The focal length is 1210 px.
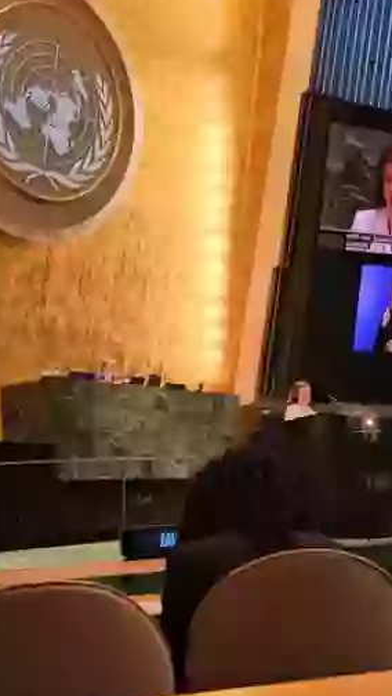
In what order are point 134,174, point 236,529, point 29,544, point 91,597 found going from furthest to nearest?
1. point 134,174
2. point 29,544
3. point 236,529
4. point 91,597

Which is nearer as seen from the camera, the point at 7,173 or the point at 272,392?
the point at 7,173

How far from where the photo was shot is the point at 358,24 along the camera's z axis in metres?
8.52

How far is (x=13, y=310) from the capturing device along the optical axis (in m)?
7.27

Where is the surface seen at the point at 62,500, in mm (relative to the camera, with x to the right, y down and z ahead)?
(-764, 875, 6919)

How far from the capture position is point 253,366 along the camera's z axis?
852 centimetres

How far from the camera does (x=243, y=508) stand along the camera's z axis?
7.55 feet

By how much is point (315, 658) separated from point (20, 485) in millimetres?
5009

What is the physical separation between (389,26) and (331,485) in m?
3.47

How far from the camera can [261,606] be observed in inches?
75.6

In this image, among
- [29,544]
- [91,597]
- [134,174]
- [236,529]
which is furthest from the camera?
[134,174]

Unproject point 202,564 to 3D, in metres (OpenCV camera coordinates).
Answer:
(0.01, 0.39, 2.18)

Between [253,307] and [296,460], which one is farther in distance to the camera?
[253,307]

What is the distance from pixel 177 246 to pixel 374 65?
77.3 inches

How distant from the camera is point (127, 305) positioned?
7.94m

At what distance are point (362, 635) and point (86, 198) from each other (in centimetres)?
596

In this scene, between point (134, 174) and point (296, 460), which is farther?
point (134, 174)

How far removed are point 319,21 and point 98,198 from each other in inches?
81.2

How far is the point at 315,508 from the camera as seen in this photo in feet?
7.93

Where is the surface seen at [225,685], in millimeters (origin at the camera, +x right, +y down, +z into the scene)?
(47, 534, 1897)

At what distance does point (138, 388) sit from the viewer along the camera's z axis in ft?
23.8

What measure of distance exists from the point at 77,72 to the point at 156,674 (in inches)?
249

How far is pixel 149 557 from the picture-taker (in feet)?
12.4
